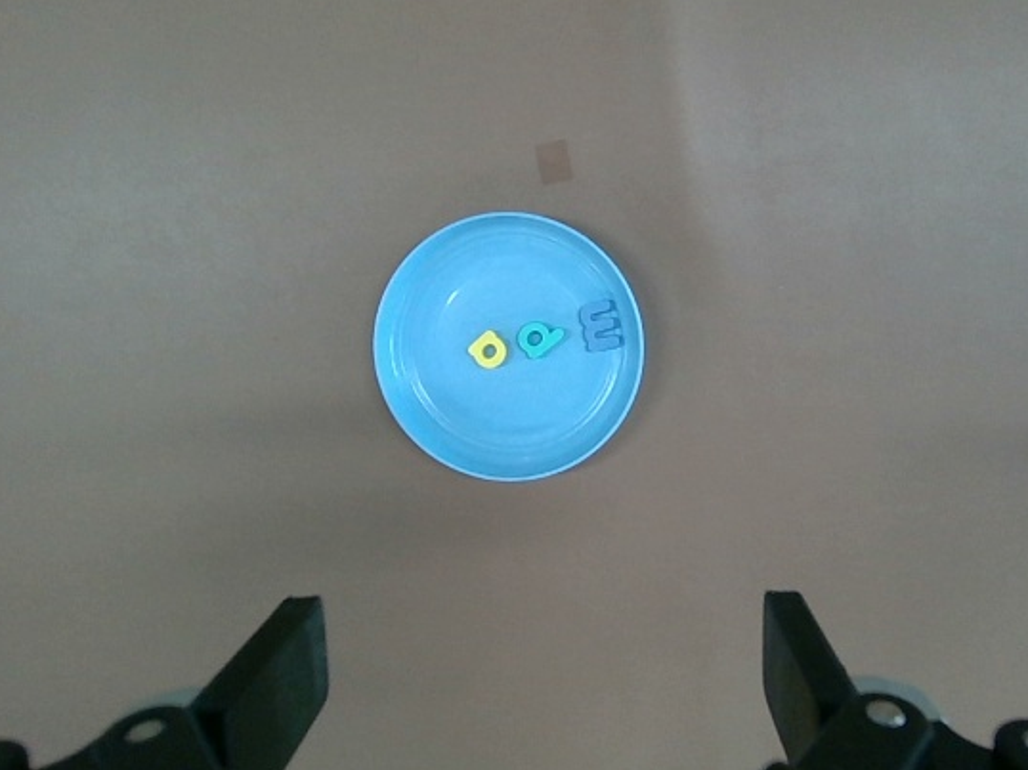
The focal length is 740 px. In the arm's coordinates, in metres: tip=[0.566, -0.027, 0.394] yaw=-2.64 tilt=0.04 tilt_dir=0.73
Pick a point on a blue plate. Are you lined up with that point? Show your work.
Blue plate: pixel (509, 406)
Where the gripper would land: (601, 359)
Offset right in the picture ~ -0.071 m
Offset up in the picture ~ -0.035 m
Picture right, in the arm's axes = (cos(yaw), sin(yaw)) = (cos(-2.64), sin(-2.64)) = (-0.877, -0.481)
Picture up, in the arm's axes = (-sin(yaw), cos(yaw)) = (0.481, -0.877)
Move = offset right * picture right + offset up * picture up = -0.071 * (-0.877, -0.481) + (-0.035) * (0.481, -0.877) = (0.045, 0.065) m
Goal = tip + move = (0.566, -0.027) + (0.045, 0.065) = (0.611, 0.038) m
Distance to move = sqrt(0.045**2 + 0.065**2) = 0.079 m
Lined up (within 0.02 m)? 0.079 >= 0.02, so no
